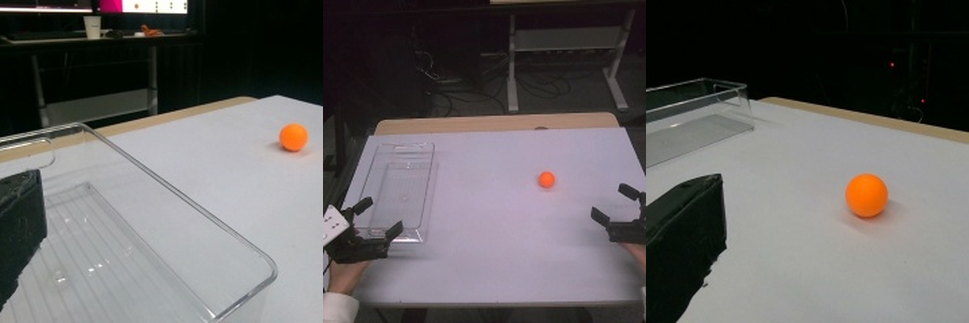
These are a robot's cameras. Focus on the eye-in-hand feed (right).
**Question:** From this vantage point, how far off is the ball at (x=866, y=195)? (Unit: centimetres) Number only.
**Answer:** 26.1

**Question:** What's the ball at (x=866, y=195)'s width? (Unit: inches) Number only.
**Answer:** 1.5

